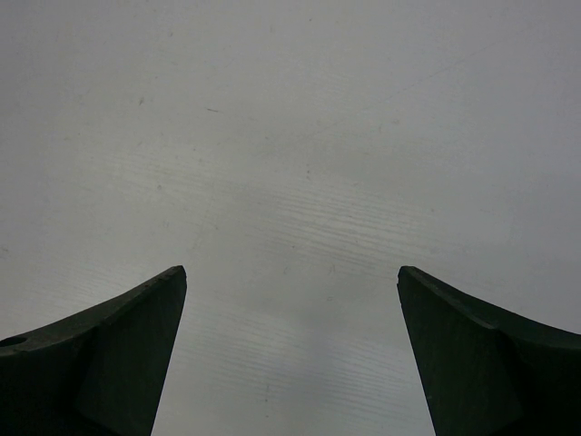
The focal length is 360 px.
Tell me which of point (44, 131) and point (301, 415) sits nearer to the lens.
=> point (301, 415)
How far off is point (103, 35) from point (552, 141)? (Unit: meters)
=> 0.38
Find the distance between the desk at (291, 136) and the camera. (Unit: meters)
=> 0.29
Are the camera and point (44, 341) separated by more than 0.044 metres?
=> yep
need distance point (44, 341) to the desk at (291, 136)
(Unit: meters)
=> 0.24
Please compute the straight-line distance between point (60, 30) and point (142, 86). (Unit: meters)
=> 0.10
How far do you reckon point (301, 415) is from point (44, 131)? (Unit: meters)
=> 0.31
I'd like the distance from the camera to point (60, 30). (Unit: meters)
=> 0.31
